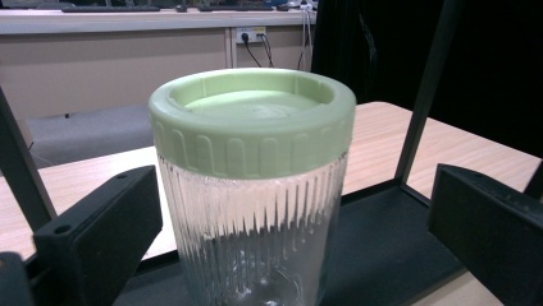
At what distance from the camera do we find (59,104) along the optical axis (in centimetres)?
120.8

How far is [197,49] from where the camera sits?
1388 mm

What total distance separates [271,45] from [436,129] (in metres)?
1.28

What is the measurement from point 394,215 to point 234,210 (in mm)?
204

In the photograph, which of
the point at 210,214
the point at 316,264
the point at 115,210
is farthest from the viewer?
the point at 316,264

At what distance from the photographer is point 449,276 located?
0.20m

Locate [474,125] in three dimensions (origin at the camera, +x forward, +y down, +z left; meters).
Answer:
(0.801, -0.081, -0.590)

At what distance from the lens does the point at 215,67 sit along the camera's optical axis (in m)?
1.47

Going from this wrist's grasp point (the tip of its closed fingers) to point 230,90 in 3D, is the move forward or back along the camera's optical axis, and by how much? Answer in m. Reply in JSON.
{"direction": "forward", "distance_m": 0.019}

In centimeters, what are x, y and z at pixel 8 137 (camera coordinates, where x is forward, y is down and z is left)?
(11.9, -0.6, 11.3)

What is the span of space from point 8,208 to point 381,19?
1329mm

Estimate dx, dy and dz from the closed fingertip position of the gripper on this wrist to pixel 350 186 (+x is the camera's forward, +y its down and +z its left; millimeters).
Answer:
(204, 31, -80)

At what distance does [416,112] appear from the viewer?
250 millimetres

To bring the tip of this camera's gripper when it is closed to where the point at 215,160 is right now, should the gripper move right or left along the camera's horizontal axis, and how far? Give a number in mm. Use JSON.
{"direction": "left", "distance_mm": 26}

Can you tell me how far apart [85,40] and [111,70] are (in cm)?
15.1

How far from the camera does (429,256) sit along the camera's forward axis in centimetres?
21.4

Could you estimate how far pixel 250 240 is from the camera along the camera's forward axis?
0.10m

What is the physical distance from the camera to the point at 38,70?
113.0 cm

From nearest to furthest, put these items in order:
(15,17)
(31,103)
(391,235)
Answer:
(391,235)
(15,17)
(31,103)

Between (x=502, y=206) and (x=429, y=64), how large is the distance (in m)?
0.21

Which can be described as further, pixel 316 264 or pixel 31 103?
pixel 31 103

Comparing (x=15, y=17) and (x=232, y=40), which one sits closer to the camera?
(x=15, y=17)

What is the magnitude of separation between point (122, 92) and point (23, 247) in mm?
1234

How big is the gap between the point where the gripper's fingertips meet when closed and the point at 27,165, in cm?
12.3

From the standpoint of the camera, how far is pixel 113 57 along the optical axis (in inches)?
48.54

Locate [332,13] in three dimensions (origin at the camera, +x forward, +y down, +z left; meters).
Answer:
(1.233, -0.626, -0.271)

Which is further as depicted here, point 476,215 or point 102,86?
point 102,86
